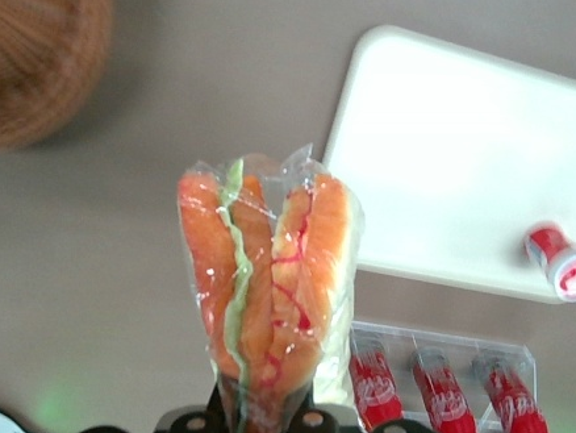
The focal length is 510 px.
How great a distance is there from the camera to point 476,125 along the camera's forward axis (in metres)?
0.535

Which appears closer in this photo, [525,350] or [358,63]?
[358,63]

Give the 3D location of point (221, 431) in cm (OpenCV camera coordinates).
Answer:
(-1.4, 4.6, 11.2)

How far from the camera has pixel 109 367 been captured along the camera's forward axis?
0.674m

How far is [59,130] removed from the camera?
20.76 inches

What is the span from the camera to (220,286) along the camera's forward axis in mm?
146

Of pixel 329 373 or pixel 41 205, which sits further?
pixel 41 205

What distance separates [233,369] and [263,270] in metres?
0.028

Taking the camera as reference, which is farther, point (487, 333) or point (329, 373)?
point (487, 333)

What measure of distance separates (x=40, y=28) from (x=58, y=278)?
279 millimetres

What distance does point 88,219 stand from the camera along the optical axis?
0.575 m

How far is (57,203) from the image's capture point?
1.854 feet

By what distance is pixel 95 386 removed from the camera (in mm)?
688

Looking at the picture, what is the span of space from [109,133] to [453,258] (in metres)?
0.414

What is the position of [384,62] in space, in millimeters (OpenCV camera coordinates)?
(97, -153, 499)

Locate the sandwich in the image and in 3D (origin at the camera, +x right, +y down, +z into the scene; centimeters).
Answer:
(266, 286), at (-0.6, 1.9, 14.3)

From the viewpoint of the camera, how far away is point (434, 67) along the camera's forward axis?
505 mm

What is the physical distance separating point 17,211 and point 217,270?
49.7 cm
